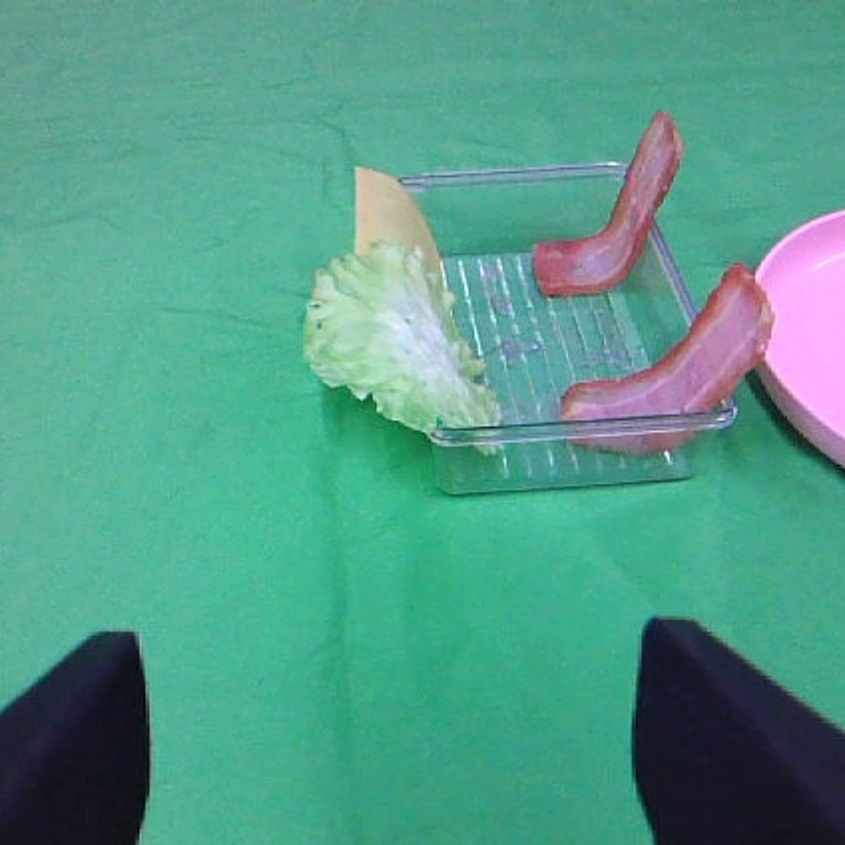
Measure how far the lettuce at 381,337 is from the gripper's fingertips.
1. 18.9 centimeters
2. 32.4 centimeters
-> 2
